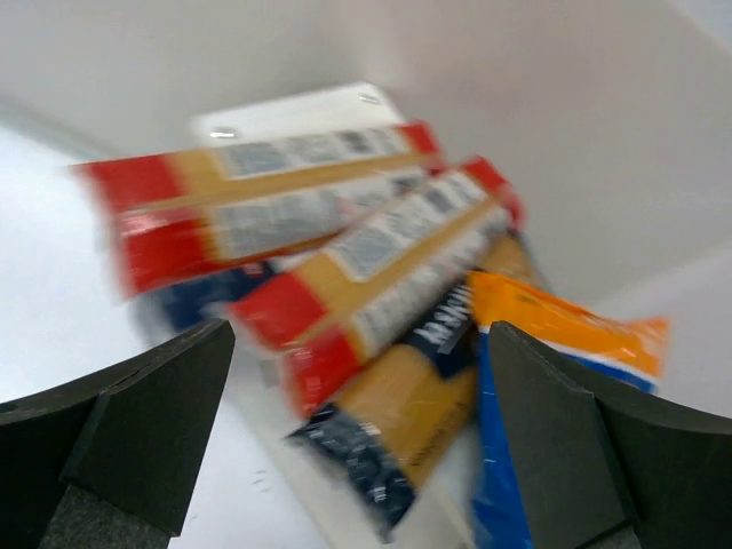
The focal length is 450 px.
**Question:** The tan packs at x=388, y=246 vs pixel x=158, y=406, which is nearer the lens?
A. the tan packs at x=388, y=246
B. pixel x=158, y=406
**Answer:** B. pixel x=158, y=406

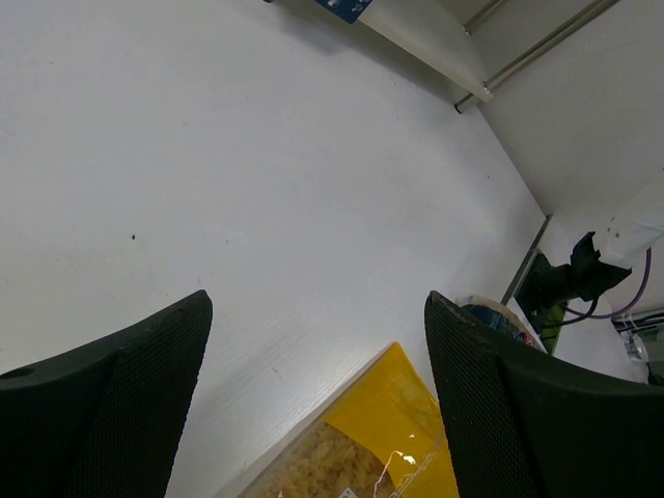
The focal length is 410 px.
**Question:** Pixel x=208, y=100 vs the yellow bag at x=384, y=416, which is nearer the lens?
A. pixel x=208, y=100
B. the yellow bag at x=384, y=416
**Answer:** B. the yellow bag at x=384, y=416

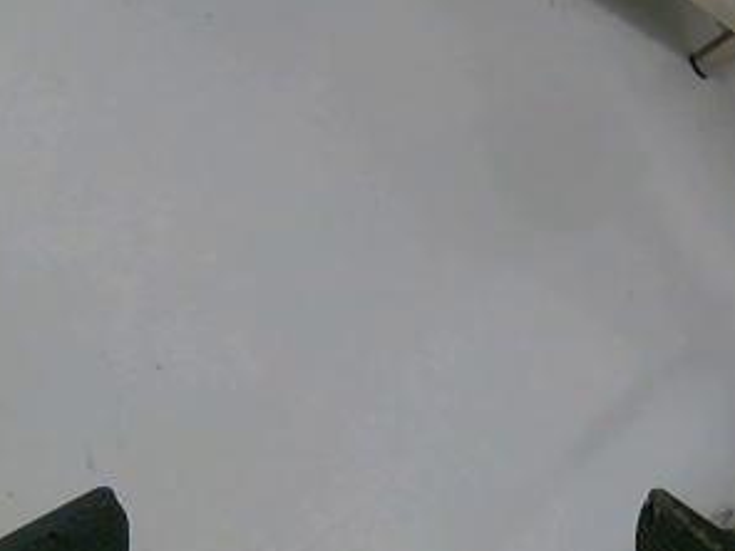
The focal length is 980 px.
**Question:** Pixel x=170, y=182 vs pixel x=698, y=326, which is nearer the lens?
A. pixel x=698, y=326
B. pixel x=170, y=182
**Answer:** B. pixel x=170, y=182

